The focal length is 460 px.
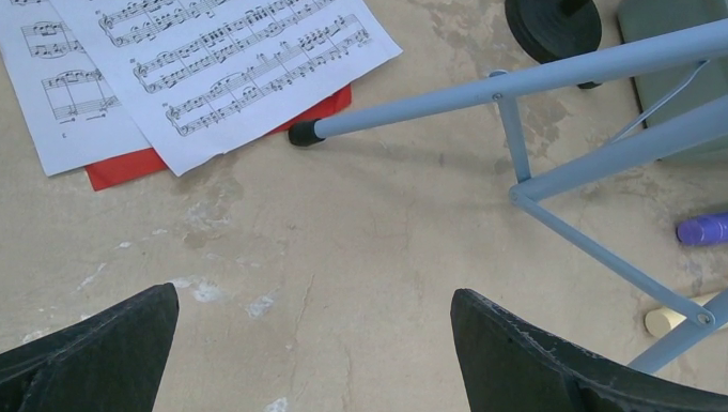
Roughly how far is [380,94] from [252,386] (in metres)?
0.246

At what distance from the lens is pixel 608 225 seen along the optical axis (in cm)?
44.9

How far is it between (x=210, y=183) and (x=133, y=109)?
7.1cm

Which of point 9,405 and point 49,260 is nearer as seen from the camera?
point 9,405

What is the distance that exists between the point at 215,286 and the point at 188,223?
0.152 ft

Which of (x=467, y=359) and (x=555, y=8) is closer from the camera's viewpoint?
(x=467, y=359)

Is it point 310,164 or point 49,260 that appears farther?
point 310,164

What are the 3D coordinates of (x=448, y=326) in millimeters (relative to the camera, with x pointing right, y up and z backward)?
(65, -94, -359)

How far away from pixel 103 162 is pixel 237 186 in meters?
0.088

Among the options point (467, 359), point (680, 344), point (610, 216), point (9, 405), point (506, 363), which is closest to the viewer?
point (9, 405)

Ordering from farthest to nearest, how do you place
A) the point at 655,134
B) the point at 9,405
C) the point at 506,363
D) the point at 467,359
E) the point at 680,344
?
the point at 680,344
the point at 655,134
the point at 467,359
the point at 506,363
the point at 9,405

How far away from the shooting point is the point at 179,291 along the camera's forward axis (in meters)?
0.292

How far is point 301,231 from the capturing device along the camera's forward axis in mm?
334

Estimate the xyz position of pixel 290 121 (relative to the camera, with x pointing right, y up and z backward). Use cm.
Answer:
(-5.6, 6.4, -34.8)

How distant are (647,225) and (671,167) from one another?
8.2cm

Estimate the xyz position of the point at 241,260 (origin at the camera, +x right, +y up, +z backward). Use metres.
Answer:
(-0.085, -0.038, -0.312)

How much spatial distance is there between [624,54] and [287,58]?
231 millimetres

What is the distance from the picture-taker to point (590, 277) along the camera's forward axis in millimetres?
425

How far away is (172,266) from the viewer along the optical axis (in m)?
0.294

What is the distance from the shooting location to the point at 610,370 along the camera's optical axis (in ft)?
0.272

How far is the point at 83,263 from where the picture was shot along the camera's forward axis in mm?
275

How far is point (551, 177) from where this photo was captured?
340 millimetres

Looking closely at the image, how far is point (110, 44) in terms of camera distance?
31.1 cm
